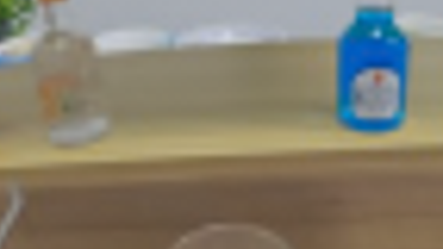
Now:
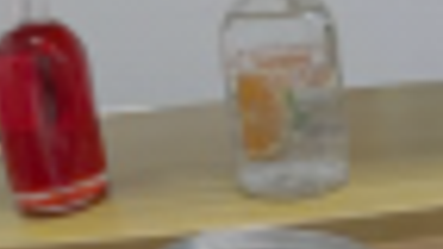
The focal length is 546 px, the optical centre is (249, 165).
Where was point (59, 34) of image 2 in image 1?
out of view
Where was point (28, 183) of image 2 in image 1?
out of view
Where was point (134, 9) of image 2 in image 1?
out of view
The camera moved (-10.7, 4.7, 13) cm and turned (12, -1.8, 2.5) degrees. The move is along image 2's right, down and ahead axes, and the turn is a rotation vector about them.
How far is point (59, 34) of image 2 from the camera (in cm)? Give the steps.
In image 1: out of view, so can't triangulate
Depth ≈ 17.7 cm
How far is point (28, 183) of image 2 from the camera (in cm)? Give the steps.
In image 1: out of view, so can't triangulate
Depth ≈ 18.3 cm
